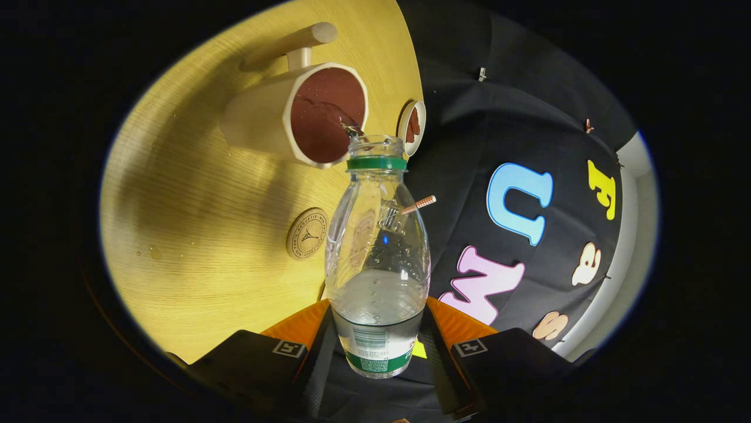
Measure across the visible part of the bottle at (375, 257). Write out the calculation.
Physical size ≈ 5.7 cm
Opposite edges: (325, 257), (429, 257)
Apparent size = 429 - 325 = 104 px
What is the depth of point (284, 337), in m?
0.076
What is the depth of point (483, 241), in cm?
61.3
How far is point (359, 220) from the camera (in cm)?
9.2
